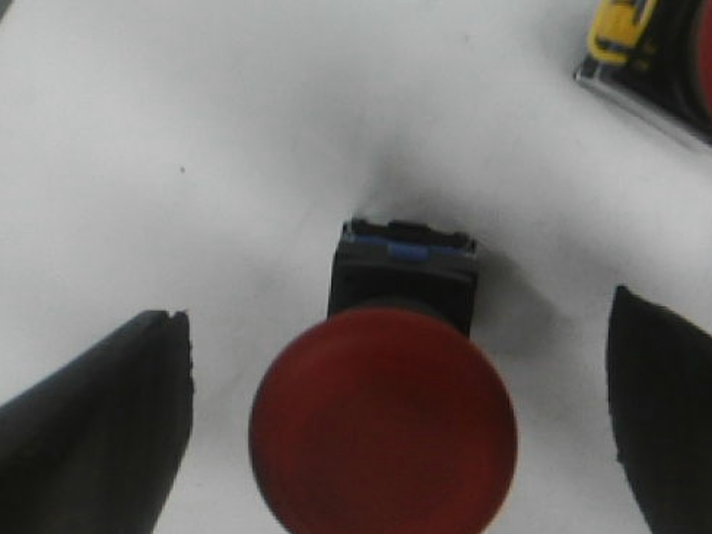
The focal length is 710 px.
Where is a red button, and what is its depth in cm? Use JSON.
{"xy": [384, 429], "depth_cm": 10.1}
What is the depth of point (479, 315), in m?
0.173
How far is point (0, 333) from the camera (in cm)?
17.8
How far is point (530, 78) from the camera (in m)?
0.164
